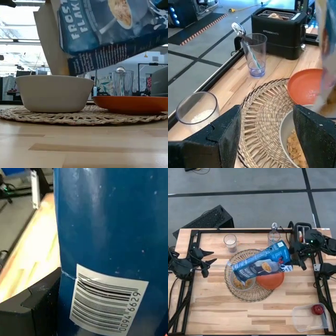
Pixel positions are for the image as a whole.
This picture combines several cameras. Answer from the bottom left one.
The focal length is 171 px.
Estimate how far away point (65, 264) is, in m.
0.067
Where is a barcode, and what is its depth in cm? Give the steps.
Location: (106, 305)
Endpoints: (73, 295), (136, 311)
Size in pixels = sqrt((136 - 73)^2 + (311 - 295)^2) = 65 px
Real size: about 2.6 cm
Distance = focal length * real size / size in pixels = 171 * 2.6 / 65 = 6.8 cm
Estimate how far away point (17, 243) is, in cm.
59.2
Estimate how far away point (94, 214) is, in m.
0.054
